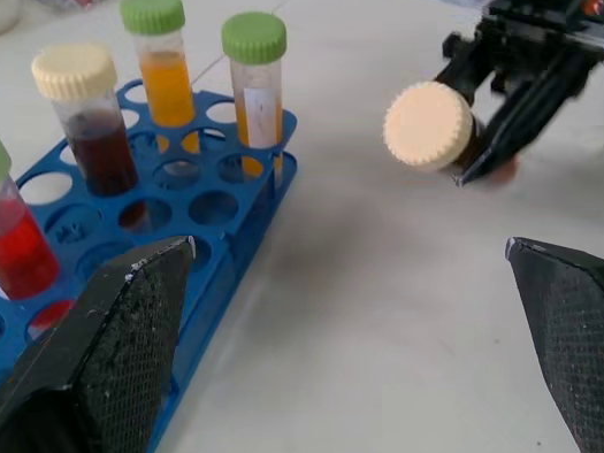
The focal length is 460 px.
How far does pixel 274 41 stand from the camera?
0.758 feet

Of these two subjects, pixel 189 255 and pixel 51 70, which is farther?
pixel 51 70

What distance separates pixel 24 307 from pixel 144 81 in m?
0.15

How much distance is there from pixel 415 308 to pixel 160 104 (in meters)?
0.20

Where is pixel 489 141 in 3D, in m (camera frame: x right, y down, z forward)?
(0.085, -0.038, 0.202)

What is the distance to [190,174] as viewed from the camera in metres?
0.28

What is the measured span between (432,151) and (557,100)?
0.07 m

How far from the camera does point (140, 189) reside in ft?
0.84

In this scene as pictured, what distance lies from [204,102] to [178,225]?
114 mm

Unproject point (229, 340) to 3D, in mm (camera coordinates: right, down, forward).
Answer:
(-39, 61, 244)

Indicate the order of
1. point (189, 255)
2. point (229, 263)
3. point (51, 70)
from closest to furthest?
point (189, 255) → point (51, 70) → point (229, 263)

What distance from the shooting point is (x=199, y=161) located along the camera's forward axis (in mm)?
274

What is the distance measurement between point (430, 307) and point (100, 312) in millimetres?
225

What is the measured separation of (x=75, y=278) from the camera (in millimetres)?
216

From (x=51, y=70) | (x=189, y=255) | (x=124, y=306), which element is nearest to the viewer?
(x=124, y=306)

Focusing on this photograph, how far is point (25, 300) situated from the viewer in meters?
0.21

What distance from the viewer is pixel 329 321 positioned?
0.833 ft

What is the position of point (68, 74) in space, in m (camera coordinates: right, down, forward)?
(-0.103, -0.068, 0.200)

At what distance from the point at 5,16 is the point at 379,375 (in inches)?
19.24

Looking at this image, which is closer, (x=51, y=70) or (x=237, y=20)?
(x=51, y=70)

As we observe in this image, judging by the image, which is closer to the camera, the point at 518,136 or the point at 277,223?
the point at 518,136

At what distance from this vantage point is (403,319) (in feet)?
0.84

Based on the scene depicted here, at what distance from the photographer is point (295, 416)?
0.22 metres
